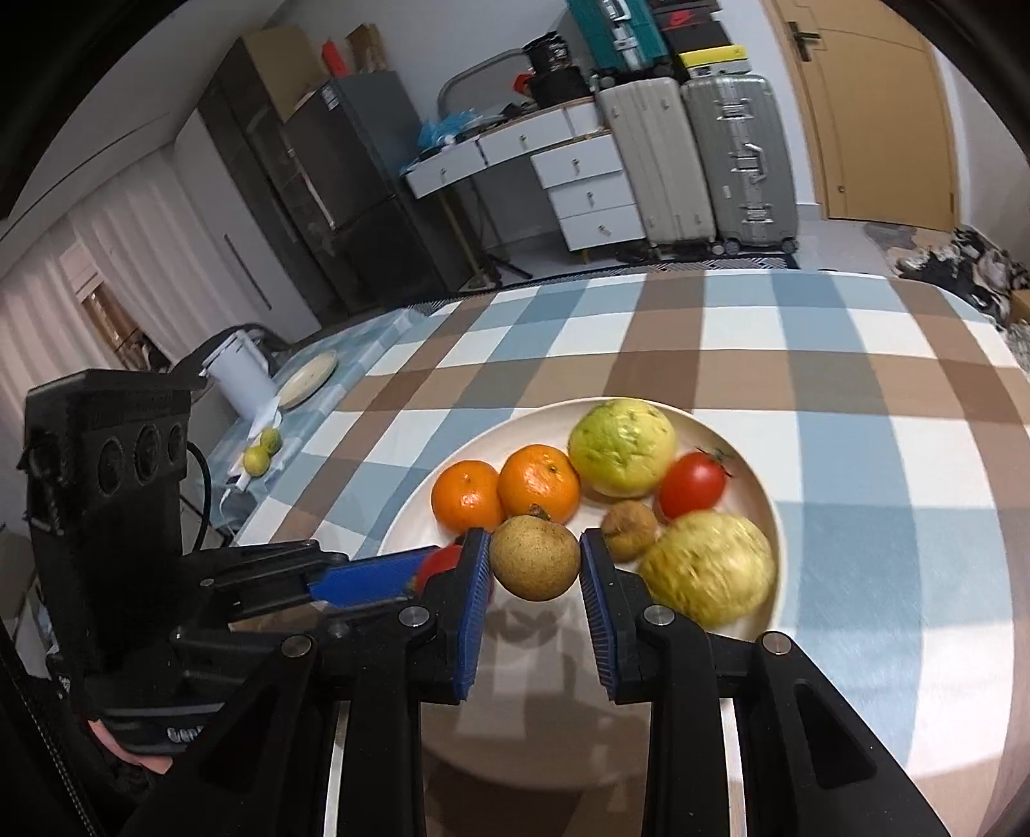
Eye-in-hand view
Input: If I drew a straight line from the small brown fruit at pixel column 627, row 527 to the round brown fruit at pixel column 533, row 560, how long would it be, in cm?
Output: 6.7 cm
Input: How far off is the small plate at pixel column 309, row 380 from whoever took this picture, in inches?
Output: 31.4 in
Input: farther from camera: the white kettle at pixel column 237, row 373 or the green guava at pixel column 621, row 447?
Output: the white kettle
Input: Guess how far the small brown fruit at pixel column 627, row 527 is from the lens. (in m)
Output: 0.165 m
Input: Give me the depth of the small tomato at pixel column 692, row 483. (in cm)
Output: 16.5 cm
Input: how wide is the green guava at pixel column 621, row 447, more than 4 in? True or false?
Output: false
